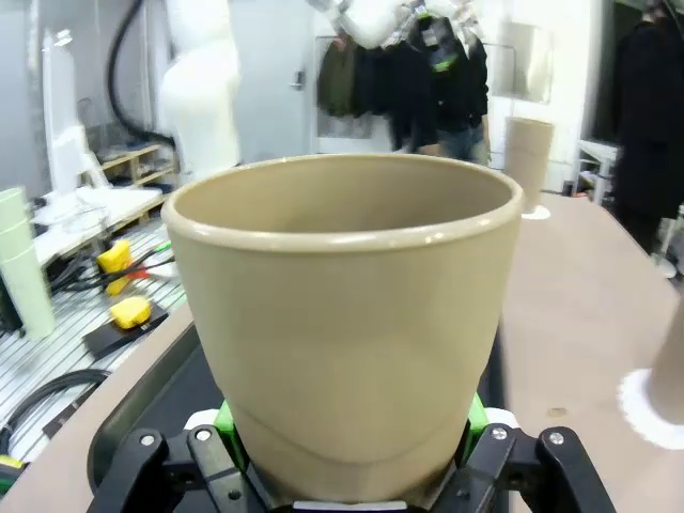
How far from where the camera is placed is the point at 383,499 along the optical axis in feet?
0.297

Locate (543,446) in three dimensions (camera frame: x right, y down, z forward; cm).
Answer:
(5.3, 4.7, 8.6)

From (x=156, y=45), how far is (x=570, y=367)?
4.161 m

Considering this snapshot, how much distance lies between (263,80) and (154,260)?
3685 mm

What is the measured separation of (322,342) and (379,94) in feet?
11.883

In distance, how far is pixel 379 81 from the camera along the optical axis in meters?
3.231

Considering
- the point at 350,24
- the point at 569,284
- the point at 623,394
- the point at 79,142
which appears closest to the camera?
the point at 623,394

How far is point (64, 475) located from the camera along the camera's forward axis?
186mm

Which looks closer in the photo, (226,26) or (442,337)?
(442,337)

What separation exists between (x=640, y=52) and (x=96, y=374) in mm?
2420

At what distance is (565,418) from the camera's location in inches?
9.42

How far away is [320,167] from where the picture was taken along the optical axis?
0.122 metres

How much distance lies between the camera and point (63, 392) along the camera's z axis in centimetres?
42.6

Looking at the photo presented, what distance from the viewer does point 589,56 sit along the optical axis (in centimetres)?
290.5

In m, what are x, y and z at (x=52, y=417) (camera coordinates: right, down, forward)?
(-0.391, 0.200, 0.386)

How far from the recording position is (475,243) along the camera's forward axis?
6.1 cm

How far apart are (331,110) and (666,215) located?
9.530 ft

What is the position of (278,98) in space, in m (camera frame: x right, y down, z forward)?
(-0.699, -1.788, 3.794)

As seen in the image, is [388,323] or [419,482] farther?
[419,482]

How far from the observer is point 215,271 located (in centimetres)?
6.3

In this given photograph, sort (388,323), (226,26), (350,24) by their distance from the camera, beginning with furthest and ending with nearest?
1. (350,24)
2. (226,26)
3. (388,323)

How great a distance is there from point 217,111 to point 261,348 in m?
0.619

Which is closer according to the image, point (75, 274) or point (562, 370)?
point (562, 370)
